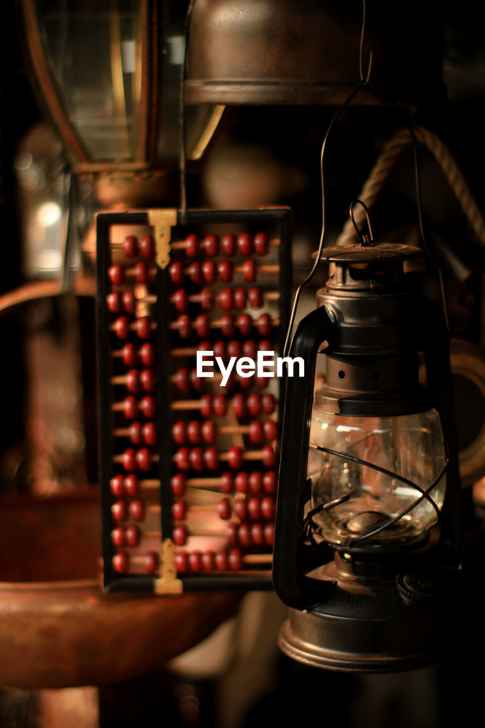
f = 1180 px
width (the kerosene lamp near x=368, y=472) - 3.9 inches
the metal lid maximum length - 2.4 inches
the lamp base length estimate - 3.5 inches
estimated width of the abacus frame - 4.9 inches
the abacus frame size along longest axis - 10.2 inches
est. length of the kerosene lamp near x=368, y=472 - 9.5 inches
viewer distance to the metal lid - 24.9 inches
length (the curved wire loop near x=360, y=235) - 1.1 inches
